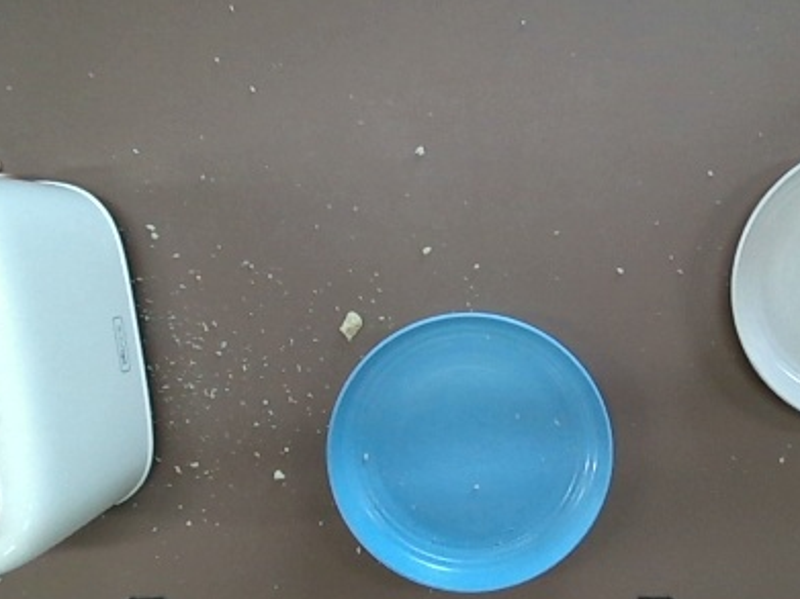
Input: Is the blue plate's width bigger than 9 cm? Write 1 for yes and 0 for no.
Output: 1
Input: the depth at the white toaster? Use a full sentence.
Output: In this image, the depth of the white toaster is roughly 41.9 cm.
